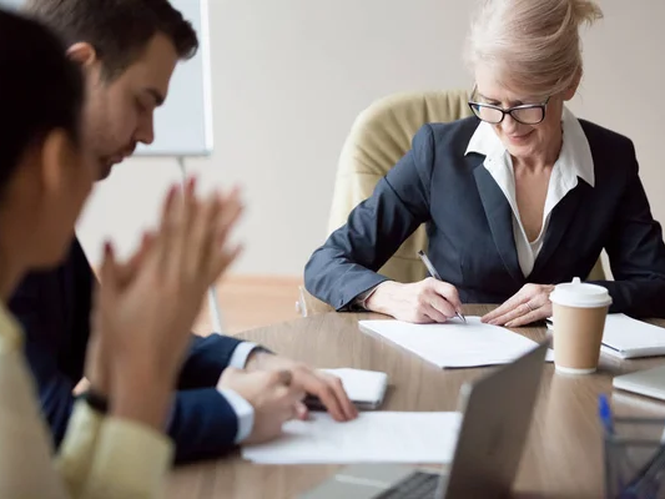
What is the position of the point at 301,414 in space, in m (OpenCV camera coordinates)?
(-0.04, 0.21, 1.15)

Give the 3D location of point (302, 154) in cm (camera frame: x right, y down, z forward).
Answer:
(-13, -40, 386)

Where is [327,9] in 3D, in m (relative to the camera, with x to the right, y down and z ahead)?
(-0.02, -0.98, 3.73)

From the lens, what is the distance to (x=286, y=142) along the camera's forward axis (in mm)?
3863

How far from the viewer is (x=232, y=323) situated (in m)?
3.75

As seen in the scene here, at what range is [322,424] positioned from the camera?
3.73 ft

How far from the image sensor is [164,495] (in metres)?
0.94

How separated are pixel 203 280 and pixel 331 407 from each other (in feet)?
1.28

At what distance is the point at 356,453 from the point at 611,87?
3.00m

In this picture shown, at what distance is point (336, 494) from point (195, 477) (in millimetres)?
162

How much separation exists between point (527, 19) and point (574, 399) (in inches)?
32.7

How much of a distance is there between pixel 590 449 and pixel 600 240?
0.95m

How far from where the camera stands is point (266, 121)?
3.85 m

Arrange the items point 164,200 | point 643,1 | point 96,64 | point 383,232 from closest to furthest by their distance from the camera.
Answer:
point 164,200 → point 96,64 → point 383,232 → point 643,1

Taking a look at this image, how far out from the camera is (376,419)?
116 cm

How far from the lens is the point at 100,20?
1.24 m

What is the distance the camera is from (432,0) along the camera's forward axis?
12.1ft

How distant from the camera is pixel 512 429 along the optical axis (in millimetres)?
879

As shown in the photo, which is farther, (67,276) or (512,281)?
(512,281)

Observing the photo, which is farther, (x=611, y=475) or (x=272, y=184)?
(x=272, y=184)

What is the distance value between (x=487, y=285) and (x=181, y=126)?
156cm

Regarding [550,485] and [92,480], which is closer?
[92,480]

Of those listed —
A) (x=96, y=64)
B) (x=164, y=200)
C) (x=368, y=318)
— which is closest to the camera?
(x=164, y=200)
